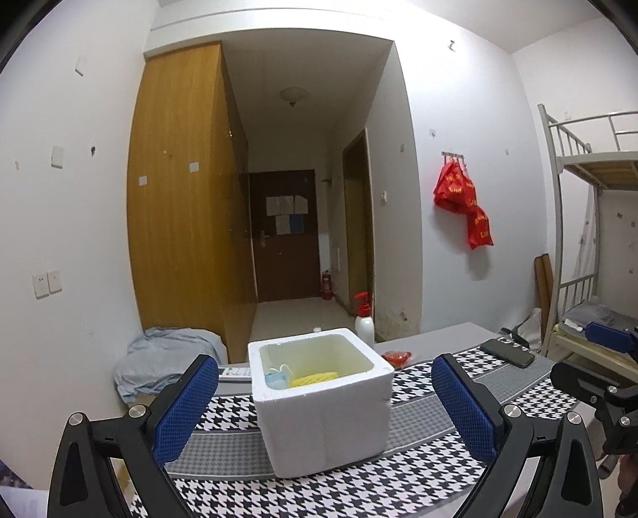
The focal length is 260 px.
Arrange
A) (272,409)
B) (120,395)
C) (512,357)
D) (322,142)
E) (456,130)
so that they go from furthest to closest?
1. (322,142)
2. (456,130)
3. (120,395)
4. (512,357)
5. (272,409)

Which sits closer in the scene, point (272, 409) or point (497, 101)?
point (272, 409)

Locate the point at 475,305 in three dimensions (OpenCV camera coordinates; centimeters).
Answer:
(117.1, 32.5, 165.8)

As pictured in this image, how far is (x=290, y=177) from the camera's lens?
393.3cm

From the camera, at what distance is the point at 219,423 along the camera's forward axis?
39.1 centimetres

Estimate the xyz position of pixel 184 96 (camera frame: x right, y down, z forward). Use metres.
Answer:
(-0.877, -1.086, 1.270)

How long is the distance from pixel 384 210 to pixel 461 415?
2081 mm

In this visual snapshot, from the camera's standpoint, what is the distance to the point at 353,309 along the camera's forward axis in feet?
10.362

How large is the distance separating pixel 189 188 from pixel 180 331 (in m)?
0.855

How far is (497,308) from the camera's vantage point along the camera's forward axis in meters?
1.714

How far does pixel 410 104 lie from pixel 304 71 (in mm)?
1110

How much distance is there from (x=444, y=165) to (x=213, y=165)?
1491 millimetres

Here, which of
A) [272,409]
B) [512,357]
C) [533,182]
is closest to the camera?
[272,409]

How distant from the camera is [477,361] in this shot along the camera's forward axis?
1.748 feet

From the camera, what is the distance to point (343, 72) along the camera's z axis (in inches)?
75.90

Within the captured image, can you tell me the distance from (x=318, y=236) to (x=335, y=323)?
5.304 ft

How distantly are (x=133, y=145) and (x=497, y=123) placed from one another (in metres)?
2.748

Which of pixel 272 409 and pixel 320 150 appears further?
pixel 320 150

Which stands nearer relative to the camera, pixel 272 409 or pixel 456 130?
pixel 272 409

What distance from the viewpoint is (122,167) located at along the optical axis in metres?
1.193

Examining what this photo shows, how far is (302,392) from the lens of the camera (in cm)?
26.3

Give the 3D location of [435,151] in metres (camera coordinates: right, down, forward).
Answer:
(0.760, -0.730, 1.487)

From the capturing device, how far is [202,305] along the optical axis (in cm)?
144.3
